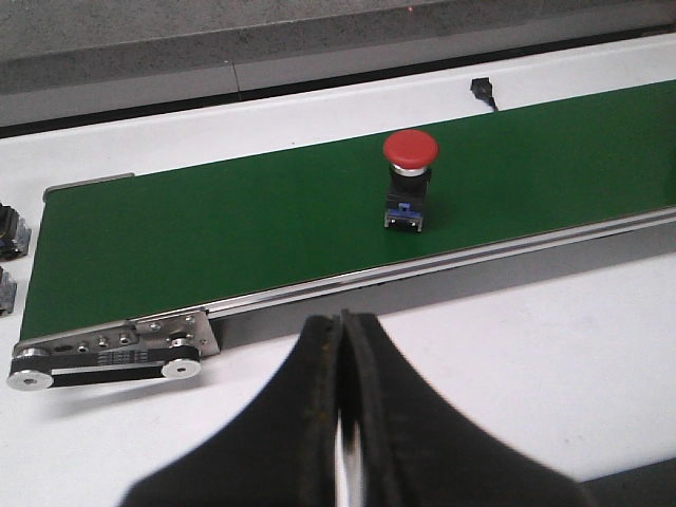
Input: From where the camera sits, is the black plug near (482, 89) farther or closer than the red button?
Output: farther
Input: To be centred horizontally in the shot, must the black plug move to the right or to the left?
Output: left
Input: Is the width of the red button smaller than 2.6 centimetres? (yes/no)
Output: No
